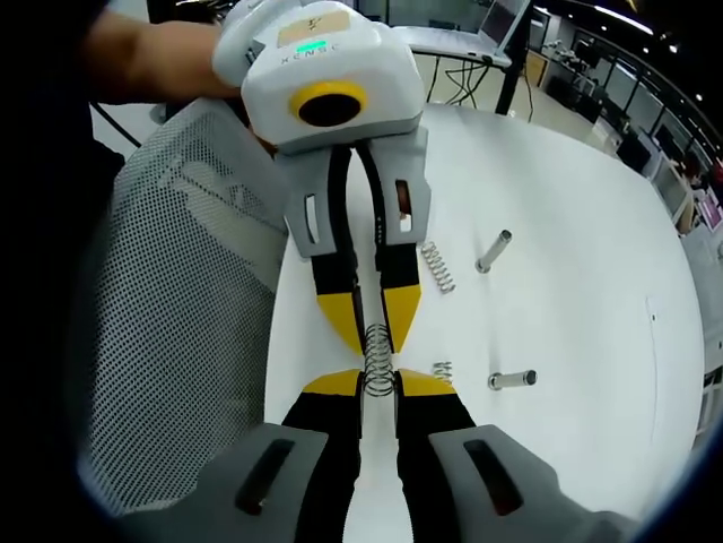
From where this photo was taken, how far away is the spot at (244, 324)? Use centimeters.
About 21.9 cm.

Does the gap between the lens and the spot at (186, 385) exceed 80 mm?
Yes.

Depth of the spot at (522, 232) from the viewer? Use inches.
About 9.9 in.

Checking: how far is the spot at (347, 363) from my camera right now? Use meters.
About 0.192 m.

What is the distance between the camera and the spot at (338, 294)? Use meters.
About 0.132 m.

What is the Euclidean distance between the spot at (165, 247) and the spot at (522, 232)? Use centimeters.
About 37.1 cm.

